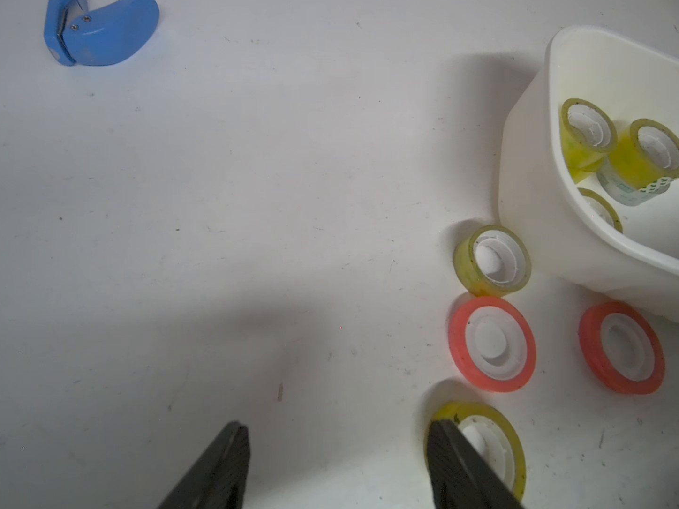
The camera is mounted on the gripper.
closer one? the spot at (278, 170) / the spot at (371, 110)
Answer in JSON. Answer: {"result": "spot at (278, 170)"}
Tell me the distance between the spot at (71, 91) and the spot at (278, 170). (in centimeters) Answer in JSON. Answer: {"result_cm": 13.6}
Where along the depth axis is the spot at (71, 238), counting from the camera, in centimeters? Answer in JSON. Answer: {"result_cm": 16.8}
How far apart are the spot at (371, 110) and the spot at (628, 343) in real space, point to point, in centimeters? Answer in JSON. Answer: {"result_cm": 23.1}
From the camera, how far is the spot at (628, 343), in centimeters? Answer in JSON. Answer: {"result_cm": 20.7}
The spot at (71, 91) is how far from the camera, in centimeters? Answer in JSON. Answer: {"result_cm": 19.8}
